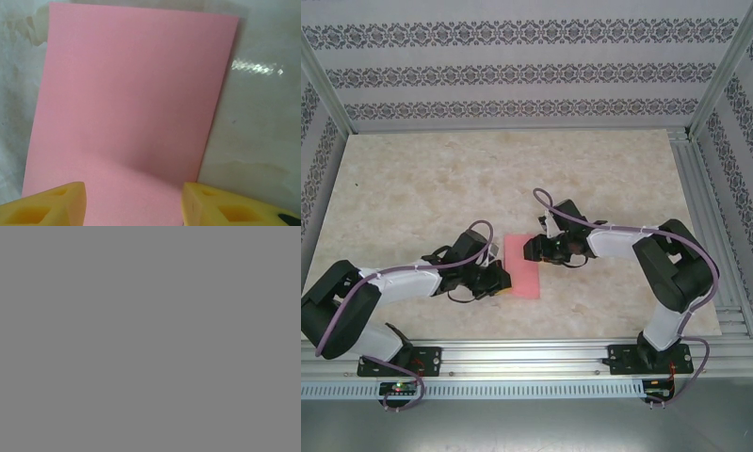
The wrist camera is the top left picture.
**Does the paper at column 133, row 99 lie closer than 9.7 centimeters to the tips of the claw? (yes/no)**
Yes

